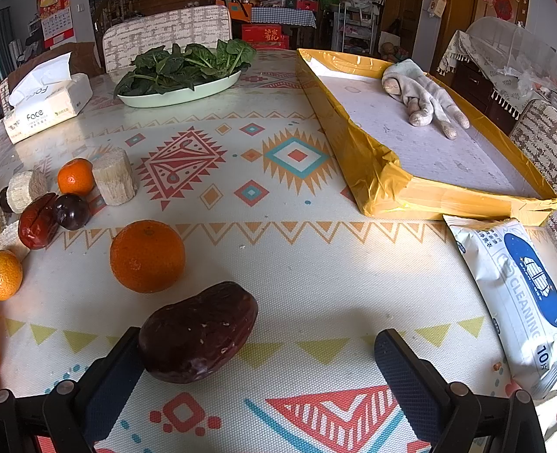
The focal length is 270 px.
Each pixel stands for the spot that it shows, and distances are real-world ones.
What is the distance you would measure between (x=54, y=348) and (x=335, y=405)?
14.3 centimetres

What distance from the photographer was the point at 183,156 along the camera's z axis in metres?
0.201

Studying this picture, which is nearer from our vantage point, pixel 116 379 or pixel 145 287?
pixel 116 379

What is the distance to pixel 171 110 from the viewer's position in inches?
10.45

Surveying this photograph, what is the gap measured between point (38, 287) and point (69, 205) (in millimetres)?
58

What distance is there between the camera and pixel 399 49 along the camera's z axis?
2468mm

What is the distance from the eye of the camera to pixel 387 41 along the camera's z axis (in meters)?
2.635

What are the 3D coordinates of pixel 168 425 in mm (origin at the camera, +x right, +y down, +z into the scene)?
(-44, 81, 80)

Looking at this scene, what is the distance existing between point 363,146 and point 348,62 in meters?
0.292

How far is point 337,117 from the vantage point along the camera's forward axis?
0.178 metres

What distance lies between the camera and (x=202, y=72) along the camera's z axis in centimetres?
25.6

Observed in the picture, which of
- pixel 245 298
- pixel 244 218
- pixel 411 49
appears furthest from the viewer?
pixel 411 49

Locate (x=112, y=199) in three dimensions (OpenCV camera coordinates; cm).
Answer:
(-11.2, -2.1, 15.7)

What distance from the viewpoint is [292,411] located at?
8.9 cm

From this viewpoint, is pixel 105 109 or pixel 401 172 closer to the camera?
pixel 401 172

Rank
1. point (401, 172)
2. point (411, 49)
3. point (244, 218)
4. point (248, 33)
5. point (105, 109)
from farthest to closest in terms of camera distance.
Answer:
1. point (411, 49)
2. point (248, 33)
3. point (105, 109)
4. point (244, 218)
5. point (401, 172)

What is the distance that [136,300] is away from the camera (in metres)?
0.118

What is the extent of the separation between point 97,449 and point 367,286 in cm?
15.6

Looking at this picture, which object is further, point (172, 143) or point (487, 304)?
point (172, 143)

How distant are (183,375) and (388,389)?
8.7 centimetres

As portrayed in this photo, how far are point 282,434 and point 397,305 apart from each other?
0.275ft

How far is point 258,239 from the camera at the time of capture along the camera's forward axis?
14.8 cm

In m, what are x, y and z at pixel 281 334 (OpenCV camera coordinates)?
(0.002, 0.048, 0.113)
